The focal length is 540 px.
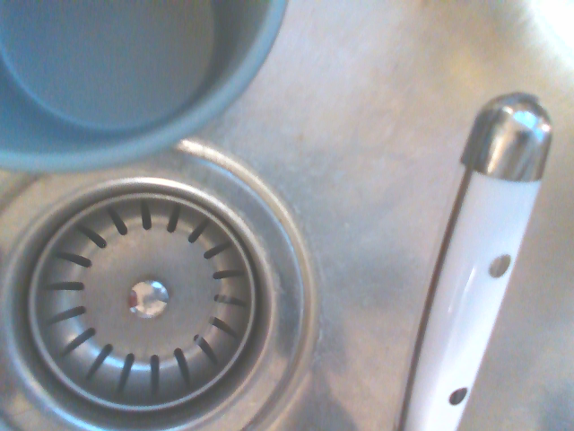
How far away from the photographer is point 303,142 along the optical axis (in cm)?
19.9

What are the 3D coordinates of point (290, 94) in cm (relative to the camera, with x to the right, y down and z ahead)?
(0.1, -4.2, 19.7)

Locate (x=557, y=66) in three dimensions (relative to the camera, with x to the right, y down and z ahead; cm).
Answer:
(10.0, -5.3, 20.4)

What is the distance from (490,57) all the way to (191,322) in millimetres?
148

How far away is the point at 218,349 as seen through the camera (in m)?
0.208

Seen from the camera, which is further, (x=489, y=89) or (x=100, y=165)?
(x=489, y=89)

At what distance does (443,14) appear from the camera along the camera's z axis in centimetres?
19.7

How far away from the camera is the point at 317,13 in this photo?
0.636 feet

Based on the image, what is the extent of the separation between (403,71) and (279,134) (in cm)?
5.0

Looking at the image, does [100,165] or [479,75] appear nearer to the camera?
[100,165]

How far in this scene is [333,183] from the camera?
20.1cm

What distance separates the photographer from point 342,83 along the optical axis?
0.645 feet

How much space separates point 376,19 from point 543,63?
0.212ft

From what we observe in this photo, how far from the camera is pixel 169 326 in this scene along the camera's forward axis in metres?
0.207

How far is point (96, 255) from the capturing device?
0.201m

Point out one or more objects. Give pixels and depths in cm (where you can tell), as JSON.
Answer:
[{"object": "drain strainer", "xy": [143, 300], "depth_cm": 20.4}, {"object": "spoon", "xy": [475, 296]}, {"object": "blue-grey cup", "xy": [117, 72]}]

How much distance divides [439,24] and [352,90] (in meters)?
0.039
